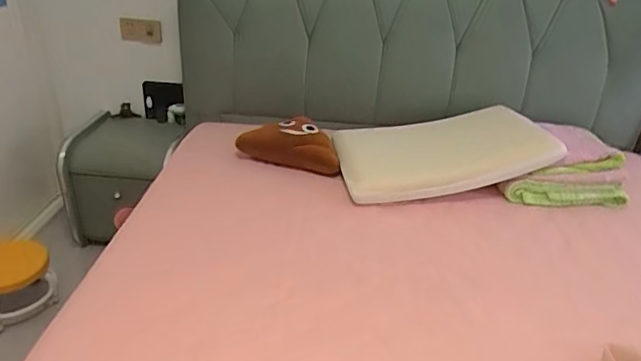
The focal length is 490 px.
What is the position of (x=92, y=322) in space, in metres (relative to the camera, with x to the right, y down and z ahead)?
(-0.476, 0.296, 1.027)

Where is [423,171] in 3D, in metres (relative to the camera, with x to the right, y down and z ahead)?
(0.316, -0.026, 1.506)

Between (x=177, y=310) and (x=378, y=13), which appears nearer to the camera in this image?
(x=177, y=310)

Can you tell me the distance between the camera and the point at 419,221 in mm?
1409

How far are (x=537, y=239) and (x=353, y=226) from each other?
0.523m

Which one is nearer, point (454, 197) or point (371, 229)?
point (371, 229)

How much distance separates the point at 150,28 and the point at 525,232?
1.634 m

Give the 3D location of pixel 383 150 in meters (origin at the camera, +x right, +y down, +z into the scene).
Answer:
(0.202, -0.096, 1.587)

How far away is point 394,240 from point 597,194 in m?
0.658

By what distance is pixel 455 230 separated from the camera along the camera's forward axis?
4.550 feet

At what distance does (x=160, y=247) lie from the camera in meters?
1.175

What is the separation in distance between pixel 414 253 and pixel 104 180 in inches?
52.09

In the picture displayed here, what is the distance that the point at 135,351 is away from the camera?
98.1cm

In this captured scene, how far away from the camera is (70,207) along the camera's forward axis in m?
2.063

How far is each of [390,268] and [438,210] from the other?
0.306 m

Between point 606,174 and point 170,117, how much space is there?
1669mm

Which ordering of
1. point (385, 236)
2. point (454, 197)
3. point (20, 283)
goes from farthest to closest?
point (20, 283), point (454, 197), point (385, 236)

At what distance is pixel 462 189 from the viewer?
1.486 metres

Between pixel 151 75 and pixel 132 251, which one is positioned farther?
pixel 151 75

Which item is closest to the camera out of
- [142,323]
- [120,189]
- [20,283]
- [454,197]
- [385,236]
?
[142,323]

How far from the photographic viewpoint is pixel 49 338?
986 millimetres

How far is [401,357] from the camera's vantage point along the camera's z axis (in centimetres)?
97.7

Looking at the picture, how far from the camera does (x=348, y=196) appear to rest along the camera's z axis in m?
1.428
